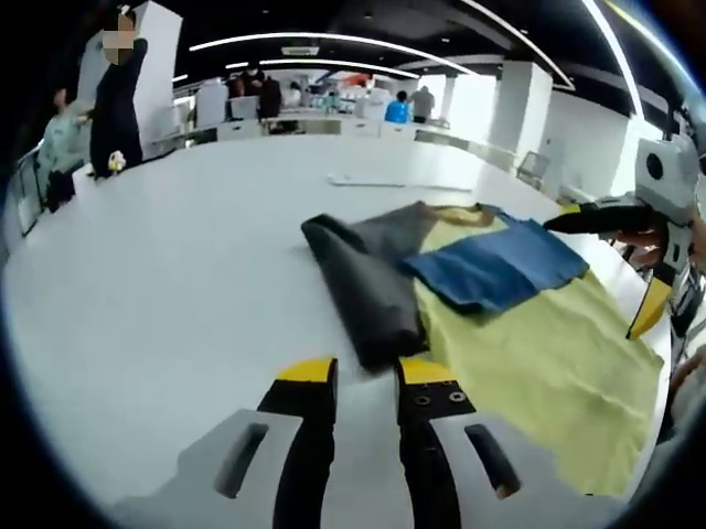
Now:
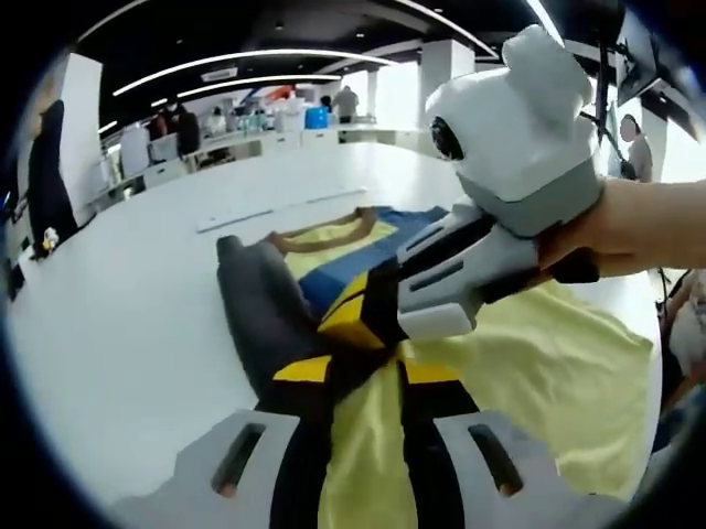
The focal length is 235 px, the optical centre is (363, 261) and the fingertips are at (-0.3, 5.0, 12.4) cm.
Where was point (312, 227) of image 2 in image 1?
[449, 206]
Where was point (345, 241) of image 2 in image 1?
[476, 225]
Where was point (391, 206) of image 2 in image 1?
[500, 208]
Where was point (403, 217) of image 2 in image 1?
[509, 219]
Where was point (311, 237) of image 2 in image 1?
[452, 214]
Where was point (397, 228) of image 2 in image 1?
[508, 226]
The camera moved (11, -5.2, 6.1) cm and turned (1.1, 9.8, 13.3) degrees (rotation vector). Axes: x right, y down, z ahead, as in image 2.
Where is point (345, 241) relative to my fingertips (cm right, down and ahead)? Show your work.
In image 1: (476, 225)
Lens distortion: too large to triangulate
Depth by eye ≈ 25.3 cm
Right of the camera = (x - centre x) × depth / focal length = (345 - 363) × 25.3 / 235 = -1.9 cm
Down from the camera = (y - centre y) × depth / focal length = (241 - 261) × 25.3 / 235 = -2.2 cm
From the fingertips = (right, down, depth) - fingertips = (-1.9, -2.2, 25.3) - (-0.3, 5.0, 12.4) = (-1.6, -7.2, 12.9) cm
Would the fingertips close on that exact spot? no
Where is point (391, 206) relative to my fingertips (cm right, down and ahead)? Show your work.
In image 1: (500, 208)
Lens distortion: too large to triangulate
Depth by eye ≈ 32.5 cm
Right of the camera ≈ 3.9 cm
Down from the camera ≈ -7.8 cm
From the fingertips = (right, down, depth) - fingertips = (3.9, -7.8, 32.5) - (-0.3, 5.0, 12.4) = (4.2, -12.8, 20.1) cm
Would the fingertips close on that exact spot? no
